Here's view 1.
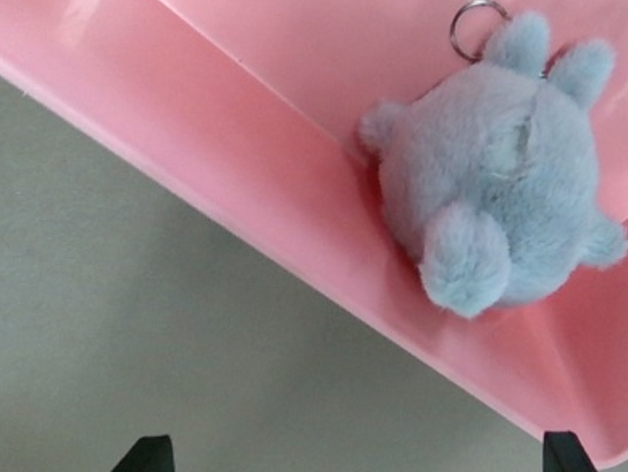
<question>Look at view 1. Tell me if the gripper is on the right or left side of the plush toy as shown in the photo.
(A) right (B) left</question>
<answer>B</answer>
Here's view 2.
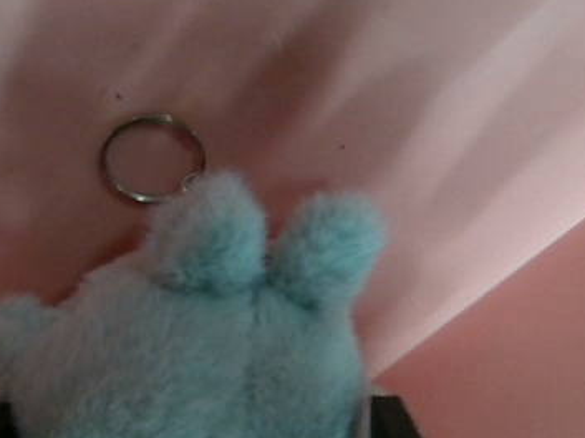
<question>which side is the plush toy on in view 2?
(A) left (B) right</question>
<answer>A</answer>
